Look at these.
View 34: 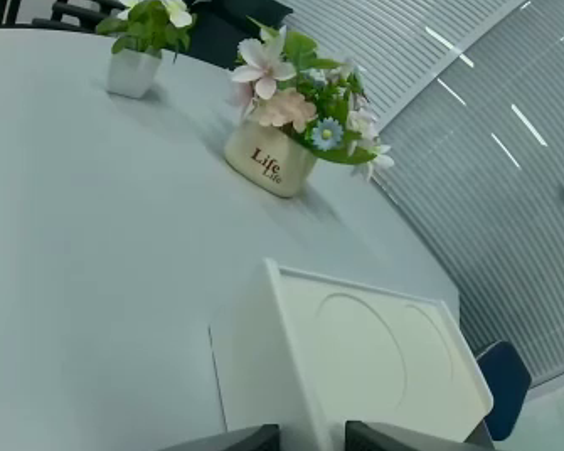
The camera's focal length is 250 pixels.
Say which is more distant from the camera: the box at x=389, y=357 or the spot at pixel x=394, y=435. box at x=389, y=357
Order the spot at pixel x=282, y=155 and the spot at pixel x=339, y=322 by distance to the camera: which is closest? spot at pixel x=339, y=322
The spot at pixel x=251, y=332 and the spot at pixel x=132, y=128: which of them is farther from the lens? spot at pixel x=132, y=128
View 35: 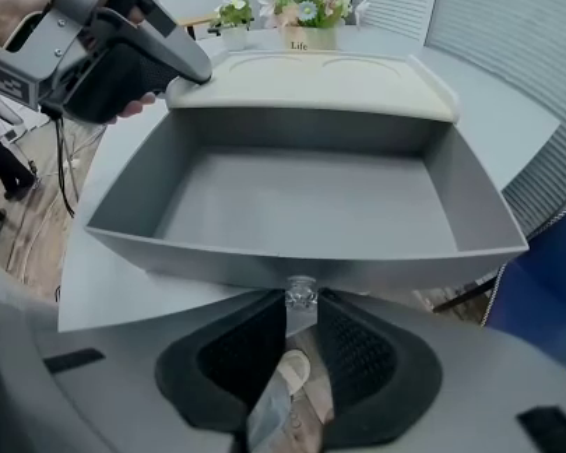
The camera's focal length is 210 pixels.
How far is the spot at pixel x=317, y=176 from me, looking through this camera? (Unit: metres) 0.175
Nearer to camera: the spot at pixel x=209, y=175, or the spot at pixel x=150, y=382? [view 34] spot at pixel x=150, y=382
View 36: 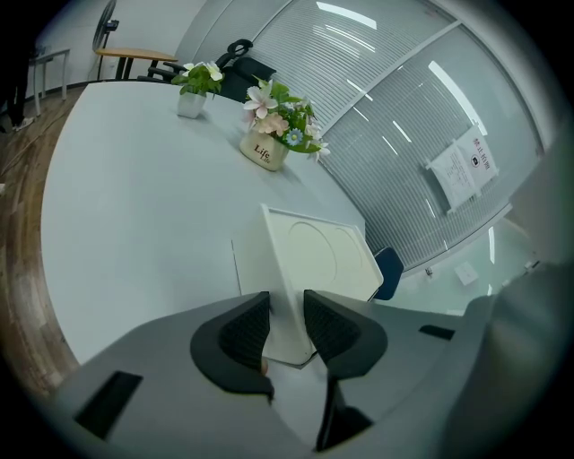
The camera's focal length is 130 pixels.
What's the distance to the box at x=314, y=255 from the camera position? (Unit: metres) 0.150
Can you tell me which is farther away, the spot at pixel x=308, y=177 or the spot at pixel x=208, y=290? spot at pixel x=308, y=177
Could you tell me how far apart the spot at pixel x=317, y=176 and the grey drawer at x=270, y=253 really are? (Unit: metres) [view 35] 0.095
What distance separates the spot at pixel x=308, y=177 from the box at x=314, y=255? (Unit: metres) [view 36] 0.423
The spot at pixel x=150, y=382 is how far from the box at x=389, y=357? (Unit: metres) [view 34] 0.151
